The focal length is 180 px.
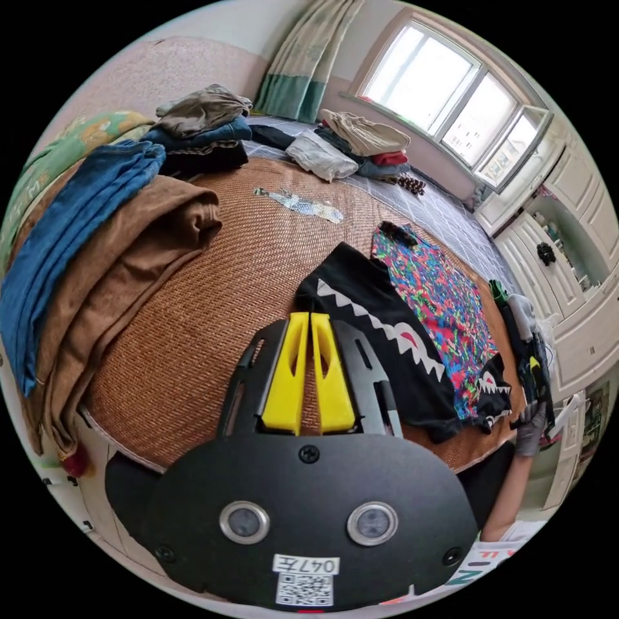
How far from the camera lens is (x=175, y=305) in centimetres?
23.7

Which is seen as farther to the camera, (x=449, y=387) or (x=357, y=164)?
(x=357, y=164)

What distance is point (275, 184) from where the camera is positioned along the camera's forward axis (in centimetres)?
48.9

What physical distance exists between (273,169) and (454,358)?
86.9cm

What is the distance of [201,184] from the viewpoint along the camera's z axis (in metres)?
0.387

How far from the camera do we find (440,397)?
11.97 inches

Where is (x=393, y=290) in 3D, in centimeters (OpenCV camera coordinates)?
(19.0, -5.6, 39.6)

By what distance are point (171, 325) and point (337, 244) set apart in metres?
0.403

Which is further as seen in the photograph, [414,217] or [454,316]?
[414,217]

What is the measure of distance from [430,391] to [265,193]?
25.56 inches

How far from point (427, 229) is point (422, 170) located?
96.15 inches

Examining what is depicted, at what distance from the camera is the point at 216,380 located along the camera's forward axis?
8.36 inches

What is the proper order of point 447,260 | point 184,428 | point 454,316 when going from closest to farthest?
point 184,428 → point 454,316 → point 447,260

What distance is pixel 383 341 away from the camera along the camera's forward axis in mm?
328

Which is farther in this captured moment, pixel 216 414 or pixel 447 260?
pixel 447 260

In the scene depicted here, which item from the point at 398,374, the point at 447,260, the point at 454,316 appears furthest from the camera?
the point at 447,260

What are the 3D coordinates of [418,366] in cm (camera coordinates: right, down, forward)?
(21.7, 10.6, 32.3)

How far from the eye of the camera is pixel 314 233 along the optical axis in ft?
1.416

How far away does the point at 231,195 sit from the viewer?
15.40 inches

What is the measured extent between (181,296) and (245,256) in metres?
0.135

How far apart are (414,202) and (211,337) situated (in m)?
1.429

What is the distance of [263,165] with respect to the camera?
1.788ft

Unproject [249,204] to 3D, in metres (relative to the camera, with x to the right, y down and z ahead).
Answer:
(-0.156, -0.277, 0.393)
